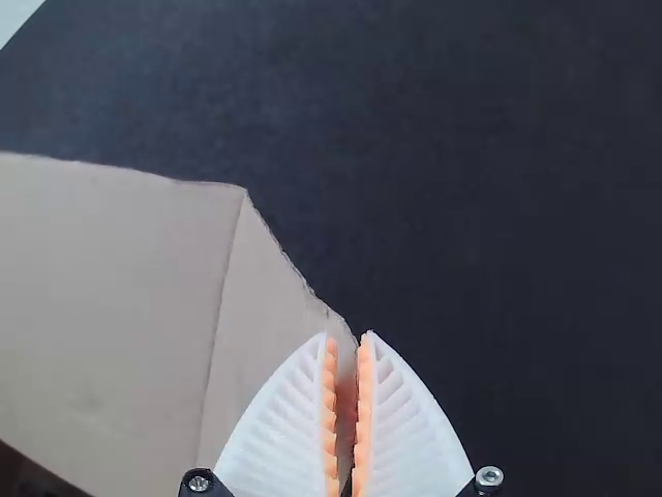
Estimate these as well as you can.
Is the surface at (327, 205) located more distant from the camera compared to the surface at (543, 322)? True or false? True
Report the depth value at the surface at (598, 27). 41.5 cm from the camera.
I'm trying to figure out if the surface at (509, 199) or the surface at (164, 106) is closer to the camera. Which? I'd say the surface at (509, 199).
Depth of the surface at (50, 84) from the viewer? 48.3 cm from the camera.
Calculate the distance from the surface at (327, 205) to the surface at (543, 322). That's roughly 14.9 cm.
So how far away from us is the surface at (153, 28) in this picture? Looks like 49.3 cm.
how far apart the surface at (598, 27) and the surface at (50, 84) About 53.0 cm.
